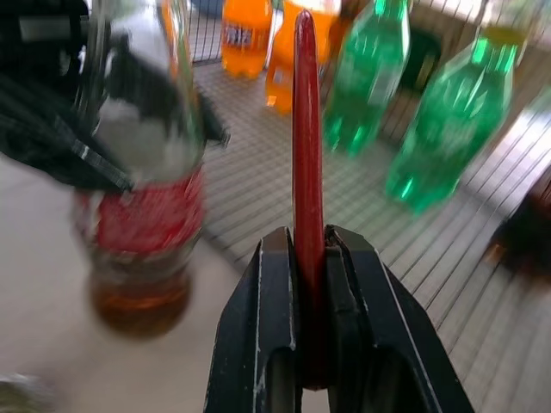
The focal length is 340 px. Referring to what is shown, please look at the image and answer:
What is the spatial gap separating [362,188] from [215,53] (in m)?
0.309

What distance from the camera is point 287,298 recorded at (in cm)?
6.3

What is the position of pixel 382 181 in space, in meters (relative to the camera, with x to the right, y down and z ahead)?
(0.118, -0.025, 0.361)

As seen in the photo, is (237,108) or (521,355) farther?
(237,108)

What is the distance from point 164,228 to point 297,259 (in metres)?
0.081

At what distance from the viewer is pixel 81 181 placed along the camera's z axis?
10.9 cm

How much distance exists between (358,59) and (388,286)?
293 mm

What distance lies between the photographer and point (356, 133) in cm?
33.8

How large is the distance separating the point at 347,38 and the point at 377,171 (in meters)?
0.140

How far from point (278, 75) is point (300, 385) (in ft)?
1.160

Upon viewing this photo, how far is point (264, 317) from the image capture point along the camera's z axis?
6.0 cm

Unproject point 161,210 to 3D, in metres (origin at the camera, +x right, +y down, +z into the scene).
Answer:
(-0.043, 0.002, 0.132)

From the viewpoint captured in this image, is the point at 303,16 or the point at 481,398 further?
the point at 481,398

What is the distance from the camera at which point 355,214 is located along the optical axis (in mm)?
316

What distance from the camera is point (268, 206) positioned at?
0.293 meters

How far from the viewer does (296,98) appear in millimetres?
86

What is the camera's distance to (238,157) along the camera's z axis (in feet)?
1.105

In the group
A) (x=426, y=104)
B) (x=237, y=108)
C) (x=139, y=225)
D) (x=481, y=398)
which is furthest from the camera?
(x=237, y=108)

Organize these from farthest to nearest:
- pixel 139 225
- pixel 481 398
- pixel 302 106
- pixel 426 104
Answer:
pixel 426 104
pixel 481 398
pixel 139 225
pixel 302 106

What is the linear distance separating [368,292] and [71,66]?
14.8 centimetres

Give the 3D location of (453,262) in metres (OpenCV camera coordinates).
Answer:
(0.160, 0.050, 0.297)

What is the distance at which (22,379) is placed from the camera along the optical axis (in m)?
0.161

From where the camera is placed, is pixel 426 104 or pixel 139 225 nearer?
pixel 139 225
